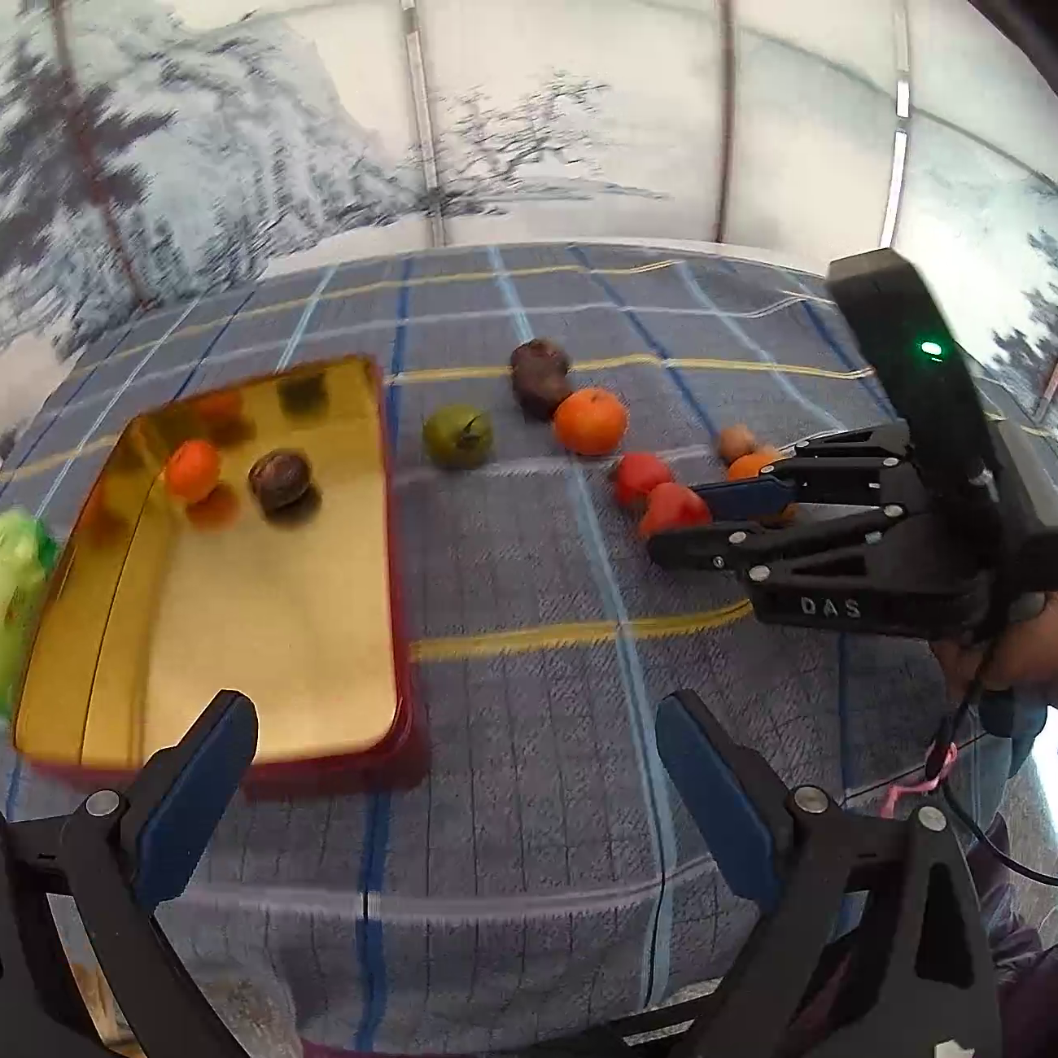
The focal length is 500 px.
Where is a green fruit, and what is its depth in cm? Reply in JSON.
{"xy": [458, 437], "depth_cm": 25.7}
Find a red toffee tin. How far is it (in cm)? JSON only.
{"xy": [266, 651], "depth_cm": 21.7}
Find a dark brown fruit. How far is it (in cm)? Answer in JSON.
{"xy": [280, 481], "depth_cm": 26.1}
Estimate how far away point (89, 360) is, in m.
0.52
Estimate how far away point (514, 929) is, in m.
0.13
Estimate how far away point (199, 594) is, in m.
0.24
